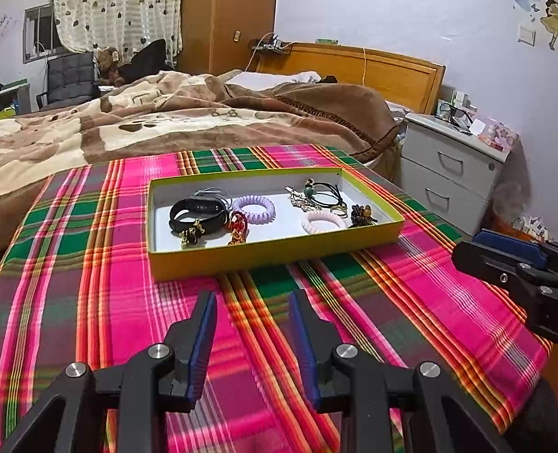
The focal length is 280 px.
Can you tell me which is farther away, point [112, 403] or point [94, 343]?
Point [94, 343]
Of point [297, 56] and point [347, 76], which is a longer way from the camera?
Point [297, 56]
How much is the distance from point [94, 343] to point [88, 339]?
0.8 centimetres
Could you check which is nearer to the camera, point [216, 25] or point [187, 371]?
Point [187, 371]
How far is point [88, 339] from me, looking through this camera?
16.5 centimetres
